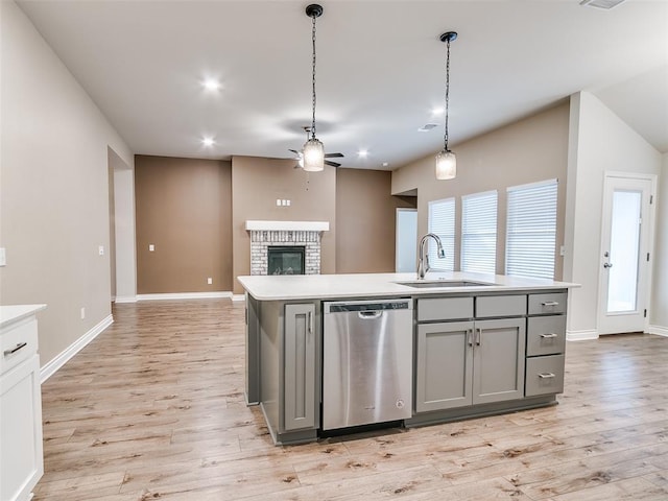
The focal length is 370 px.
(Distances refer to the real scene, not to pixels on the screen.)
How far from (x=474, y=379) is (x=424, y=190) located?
5.79 meters

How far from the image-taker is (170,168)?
751 cm

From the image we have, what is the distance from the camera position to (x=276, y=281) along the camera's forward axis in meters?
2.62

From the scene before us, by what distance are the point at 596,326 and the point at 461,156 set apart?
337cm

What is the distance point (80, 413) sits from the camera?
8.23ft

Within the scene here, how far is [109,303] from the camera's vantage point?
17.2 feet

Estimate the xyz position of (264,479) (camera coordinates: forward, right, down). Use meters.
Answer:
(1.82, -0.34, 1.13)

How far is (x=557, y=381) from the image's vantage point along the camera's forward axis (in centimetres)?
266

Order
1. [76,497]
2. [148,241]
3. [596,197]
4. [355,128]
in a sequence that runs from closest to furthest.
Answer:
[76,497], [596,197], [355,128], [148,241]

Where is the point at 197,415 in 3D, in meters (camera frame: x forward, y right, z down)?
(2.52, -0.92, 1.12)

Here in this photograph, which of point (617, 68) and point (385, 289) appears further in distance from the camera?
point (617, 68)

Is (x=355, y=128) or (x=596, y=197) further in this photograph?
(x=355, y=128)

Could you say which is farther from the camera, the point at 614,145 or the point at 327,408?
the point at 614,145

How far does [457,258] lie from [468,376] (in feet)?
15.1

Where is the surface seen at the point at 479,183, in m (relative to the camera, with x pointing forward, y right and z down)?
(6.06, 2.38, -1.10)

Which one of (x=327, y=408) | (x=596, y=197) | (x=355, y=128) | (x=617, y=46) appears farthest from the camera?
(x=355, y=128)

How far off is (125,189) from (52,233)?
3.91 metres

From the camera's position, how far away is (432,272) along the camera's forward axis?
11.9 ft

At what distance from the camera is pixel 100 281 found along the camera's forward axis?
482cm

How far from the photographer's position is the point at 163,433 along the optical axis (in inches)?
89.2

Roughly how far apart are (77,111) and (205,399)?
3.42m

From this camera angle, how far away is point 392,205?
9.28 m

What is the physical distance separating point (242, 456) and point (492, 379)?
1.65m
